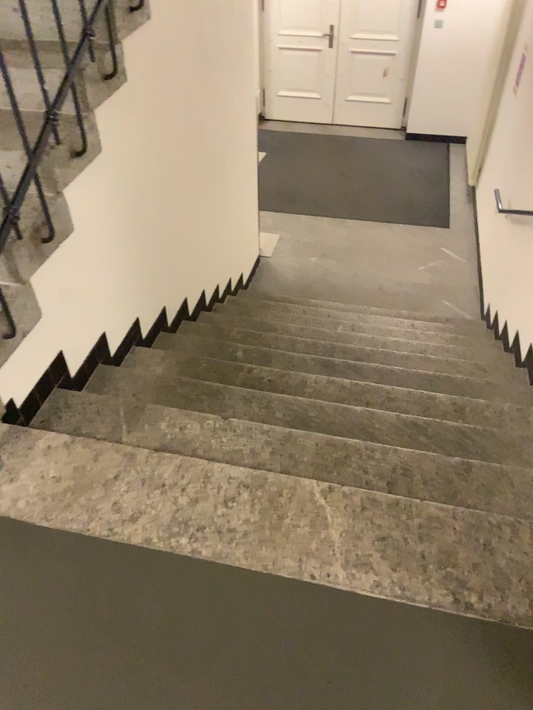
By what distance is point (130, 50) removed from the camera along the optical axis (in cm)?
229

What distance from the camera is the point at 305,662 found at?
1.30 metres

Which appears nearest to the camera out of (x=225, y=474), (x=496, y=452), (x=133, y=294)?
(x=225, y=474)

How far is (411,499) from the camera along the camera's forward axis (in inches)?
63.5

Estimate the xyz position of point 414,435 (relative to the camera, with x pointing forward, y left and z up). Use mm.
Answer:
(2152, -543, -322)

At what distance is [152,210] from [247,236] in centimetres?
218

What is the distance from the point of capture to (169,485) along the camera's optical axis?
1647 millimetres

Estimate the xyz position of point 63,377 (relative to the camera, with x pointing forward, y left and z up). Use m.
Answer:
(2.19, 0.75, -0.11)

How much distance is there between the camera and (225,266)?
14.1 feet

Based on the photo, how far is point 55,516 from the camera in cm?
157

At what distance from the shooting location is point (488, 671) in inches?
50.5

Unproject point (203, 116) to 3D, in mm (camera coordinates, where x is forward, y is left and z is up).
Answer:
(3309, 353, 1302)

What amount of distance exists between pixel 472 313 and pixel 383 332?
1178 mm

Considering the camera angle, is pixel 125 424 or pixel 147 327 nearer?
pixel 125 424

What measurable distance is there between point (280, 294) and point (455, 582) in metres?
3.23

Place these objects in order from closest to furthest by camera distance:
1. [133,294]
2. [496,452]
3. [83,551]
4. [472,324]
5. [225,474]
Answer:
1. [83,551]
2. [225,474]
3. [496,452]
4. [133,294]
5. [472,324]

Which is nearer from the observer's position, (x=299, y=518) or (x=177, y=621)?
(x=177, y=621)

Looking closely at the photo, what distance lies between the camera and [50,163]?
1.91 metres

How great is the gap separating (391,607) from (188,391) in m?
1.24

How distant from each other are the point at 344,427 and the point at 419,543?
0.72 m

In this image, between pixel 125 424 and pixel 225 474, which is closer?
pixel 225 474

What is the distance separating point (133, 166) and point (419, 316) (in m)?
2.46

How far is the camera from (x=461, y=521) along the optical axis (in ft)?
5.16
